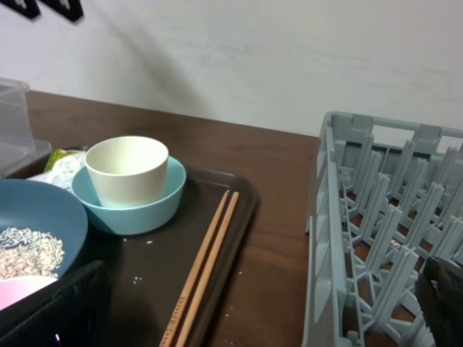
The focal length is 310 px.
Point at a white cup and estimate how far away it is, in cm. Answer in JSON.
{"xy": [125, 160], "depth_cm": 32.9}
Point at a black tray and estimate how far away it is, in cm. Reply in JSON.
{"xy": [151, 255], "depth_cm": 31.0}
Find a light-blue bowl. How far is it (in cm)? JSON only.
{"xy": [132, 221], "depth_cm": 30.4}
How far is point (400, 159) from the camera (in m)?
0.442
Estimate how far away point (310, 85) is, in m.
0.572
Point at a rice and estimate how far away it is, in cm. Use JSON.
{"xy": [23, 252], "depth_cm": 28.8}
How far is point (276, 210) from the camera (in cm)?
39.8
